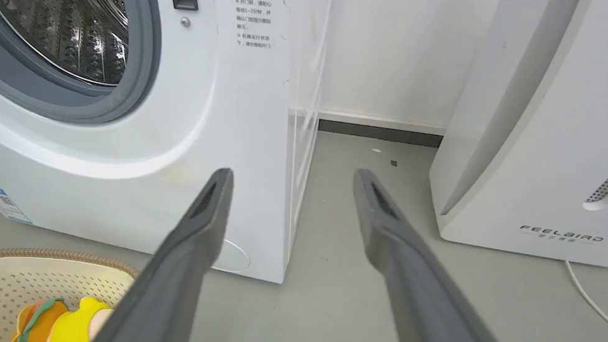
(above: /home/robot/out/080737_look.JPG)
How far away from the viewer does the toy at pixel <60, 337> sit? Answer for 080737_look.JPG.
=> From where the picture was taken, the toy at pixel <60, 337> is about 40.4 centimeters away.
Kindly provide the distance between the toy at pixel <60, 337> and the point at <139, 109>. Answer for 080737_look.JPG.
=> The distance separating the toy at pixel <60, 337> and the point at <139, 109> is roughly 34.3 centimeters.
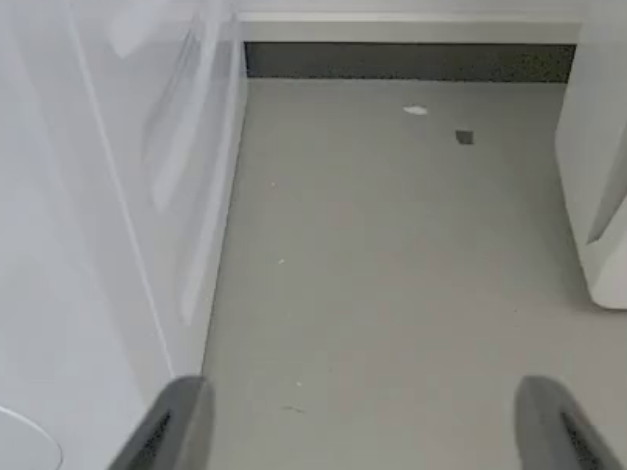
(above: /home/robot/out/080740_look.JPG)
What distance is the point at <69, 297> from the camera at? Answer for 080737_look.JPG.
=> The point at <69, 297> lies at roughly 48.3 centimeters from the camera.
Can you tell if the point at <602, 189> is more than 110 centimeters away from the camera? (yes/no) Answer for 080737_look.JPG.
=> no
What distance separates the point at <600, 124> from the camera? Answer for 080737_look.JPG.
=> The depth of the point at <600, 124> is 40.1 centimeters.
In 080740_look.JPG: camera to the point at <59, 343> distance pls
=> The camera depth at the point at <59, 343> is 35.9 centimeters.
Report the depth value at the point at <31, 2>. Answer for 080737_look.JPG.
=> The z-distance from the camera to the point at <31, 2> is 43.7 centimeters.
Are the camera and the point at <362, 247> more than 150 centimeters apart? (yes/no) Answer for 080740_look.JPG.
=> no
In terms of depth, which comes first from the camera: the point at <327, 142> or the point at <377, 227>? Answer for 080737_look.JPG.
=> Between the point at <327, 142> and the point at <377, 227>, the lens is nearest to the point at <377, 227>.
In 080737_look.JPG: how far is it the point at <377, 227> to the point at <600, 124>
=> In the real scene, the point at <377, 227> and the point at <600, 124> are separated by 49.0 centimeters, point to point.
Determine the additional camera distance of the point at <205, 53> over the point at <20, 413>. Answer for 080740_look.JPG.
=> The range offset of the point at <205, 53> beyond the point at <20, 413> is 20.2 centimeters.
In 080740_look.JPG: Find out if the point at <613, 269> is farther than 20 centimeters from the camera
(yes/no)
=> yes
